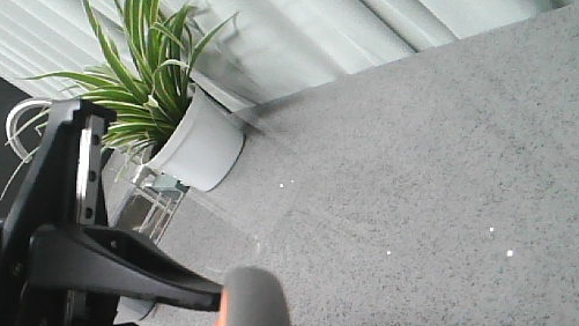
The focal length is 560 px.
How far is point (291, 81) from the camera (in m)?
0.95
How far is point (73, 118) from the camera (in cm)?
22.5
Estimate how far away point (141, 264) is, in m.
0.22
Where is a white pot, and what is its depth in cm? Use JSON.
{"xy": [193, 142], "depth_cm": 99.1}
